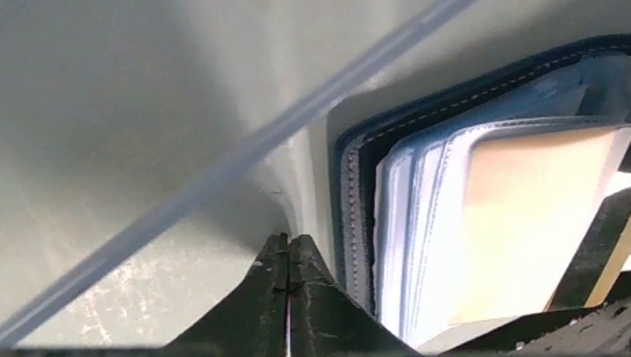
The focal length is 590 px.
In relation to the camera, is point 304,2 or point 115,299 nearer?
point 304,2

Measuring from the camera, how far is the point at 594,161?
153 mm

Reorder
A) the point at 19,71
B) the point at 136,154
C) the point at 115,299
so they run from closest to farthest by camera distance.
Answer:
the point at 19,71, the point at 136,154, the point at 115,299

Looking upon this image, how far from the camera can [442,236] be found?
0.160 metres

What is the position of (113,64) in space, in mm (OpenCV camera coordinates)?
(-36, -20, 102)

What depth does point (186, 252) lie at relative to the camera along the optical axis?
0.138 meters

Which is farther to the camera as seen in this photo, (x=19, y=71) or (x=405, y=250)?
(x=405, y=250)

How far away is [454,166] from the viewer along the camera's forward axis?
0.478 ft

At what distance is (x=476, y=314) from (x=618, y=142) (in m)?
0.069

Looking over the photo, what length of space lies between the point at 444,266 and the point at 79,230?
3.90 inches

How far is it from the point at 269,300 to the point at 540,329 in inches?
8.15

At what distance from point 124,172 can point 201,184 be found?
1.7cm

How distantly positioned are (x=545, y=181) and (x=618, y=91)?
1.20 inches

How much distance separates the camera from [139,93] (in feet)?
0.354

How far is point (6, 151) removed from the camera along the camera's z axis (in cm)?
10.2

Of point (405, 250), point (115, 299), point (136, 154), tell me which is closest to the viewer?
point (136, 154)

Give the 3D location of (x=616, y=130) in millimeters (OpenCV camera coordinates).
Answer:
(75, -12, 147)

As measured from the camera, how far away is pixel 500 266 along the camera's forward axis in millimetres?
173

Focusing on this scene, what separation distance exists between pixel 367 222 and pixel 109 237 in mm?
64

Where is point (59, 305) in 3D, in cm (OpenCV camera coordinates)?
(-5.8, 2.9, 13.0)

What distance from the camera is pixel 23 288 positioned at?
12.2 centimetres

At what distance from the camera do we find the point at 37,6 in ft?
0.297

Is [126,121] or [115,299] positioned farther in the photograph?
[115,299]
